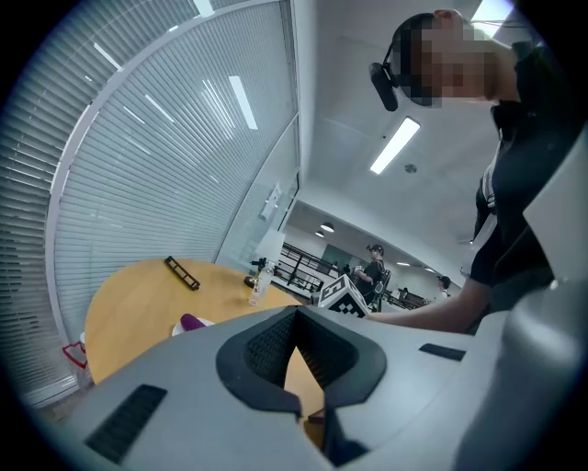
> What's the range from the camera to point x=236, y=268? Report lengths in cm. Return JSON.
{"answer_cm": 166.3}
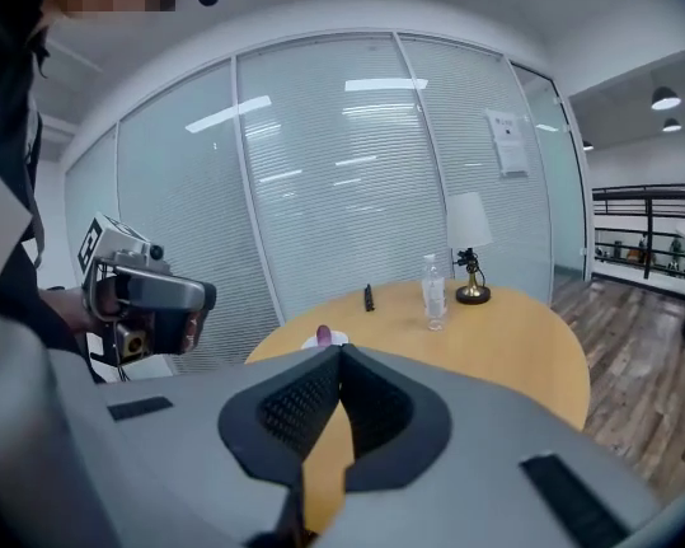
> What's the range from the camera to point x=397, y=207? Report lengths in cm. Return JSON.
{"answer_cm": 100.8}
